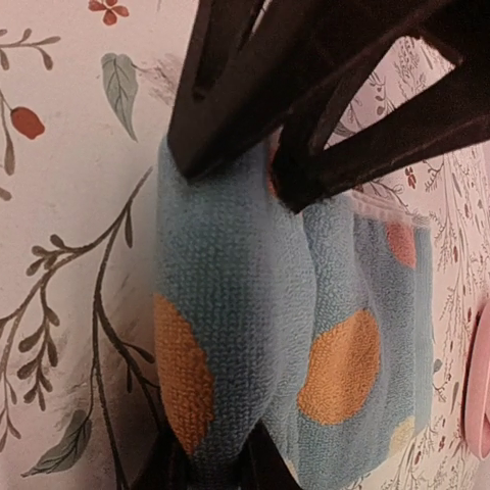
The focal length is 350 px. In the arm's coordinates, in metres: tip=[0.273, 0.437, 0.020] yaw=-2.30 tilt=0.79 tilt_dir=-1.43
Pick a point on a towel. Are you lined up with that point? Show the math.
Towel: pixel (294, 319)
Spot straight below the gripper: (192, 409)
Gap right in the picture ≈ 0.019 m
Gap up in the picture ≈ 0.029 m
Picture right, in the arm's axes = (cos(yaw), sin(yaw)) = (cos(-2.30), sin(-2.30)) = (-0.666, -0.746)
Picture up, in the arm's axes = (-sin(yaw), cos(yaw)) = (0.746, -0.666)
Move = gap right × picture right + gap up × picture up = 0.019 × (-0.666, -0.746) + 0.029 × (0.746, -0.666) = (0.009, -0.033) m
New position = tip + move = (0.273, 0.437) + (0.009, -0.033) = (0.282, 0.404) m
Distance to move = √(0.009² + (-0.033)²) = 0.034 m
Lined up (within 0.02 m)? 0.034 ≥ 0.02, so no
